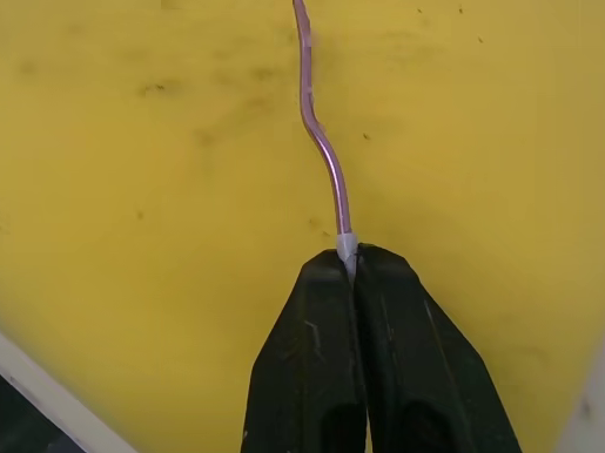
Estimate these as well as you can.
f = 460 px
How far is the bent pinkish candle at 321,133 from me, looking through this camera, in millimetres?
124 millimetres.
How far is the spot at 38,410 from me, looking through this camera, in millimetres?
122 millimetres.
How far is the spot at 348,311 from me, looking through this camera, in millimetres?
73 millimetres.
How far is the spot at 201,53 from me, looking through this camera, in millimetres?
135 millimetres.
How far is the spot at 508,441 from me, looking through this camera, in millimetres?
58 millimetres.
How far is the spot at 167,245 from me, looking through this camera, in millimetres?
121 millimetres.
